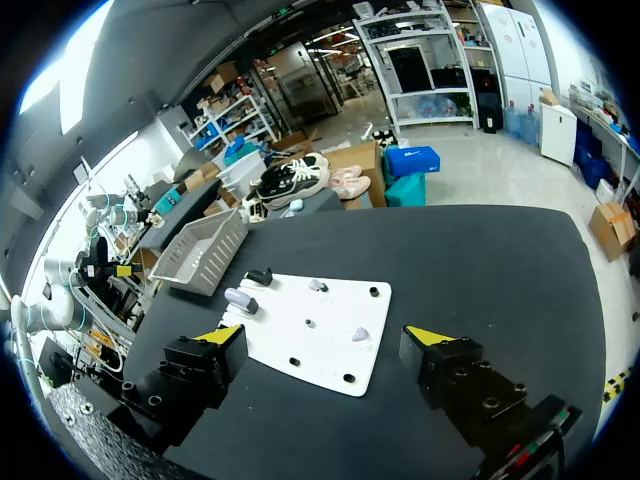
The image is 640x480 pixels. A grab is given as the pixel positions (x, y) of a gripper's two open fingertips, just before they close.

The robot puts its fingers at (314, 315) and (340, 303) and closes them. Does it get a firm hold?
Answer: No

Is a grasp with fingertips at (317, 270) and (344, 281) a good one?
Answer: No

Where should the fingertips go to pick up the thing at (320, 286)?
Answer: [[308, 294], [332, 283]]

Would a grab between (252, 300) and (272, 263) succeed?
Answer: No

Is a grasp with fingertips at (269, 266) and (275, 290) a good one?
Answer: Yes

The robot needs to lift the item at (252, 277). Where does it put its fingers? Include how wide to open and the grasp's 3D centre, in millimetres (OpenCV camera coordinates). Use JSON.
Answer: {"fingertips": [[260, 292], [262, 270]], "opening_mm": 54, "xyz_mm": [-119, 56, 386]}

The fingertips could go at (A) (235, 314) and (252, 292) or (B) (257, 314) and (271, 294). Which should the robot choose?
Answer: A

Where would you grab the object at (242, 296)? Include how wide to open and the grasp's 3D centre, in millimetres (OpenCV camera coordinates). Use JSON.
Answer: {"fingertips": [[239, 314], [251, 293]], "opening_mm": 45, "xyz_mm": [-139, 93, 344]}

